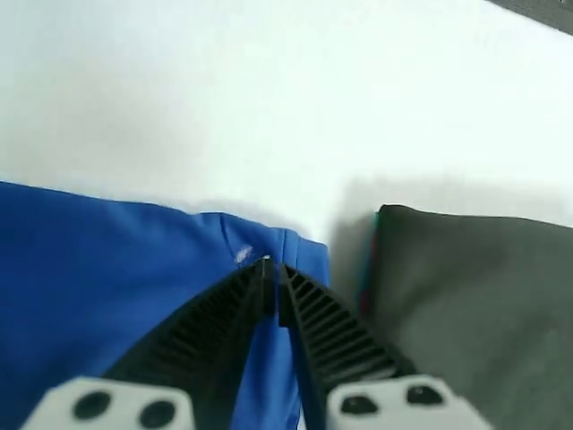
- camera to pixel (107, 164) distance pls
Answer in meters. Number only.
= 0.232
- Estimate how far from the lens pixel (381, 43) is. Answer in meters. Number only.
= 0.254
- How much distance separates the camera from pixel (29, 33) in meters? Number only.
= 0.231
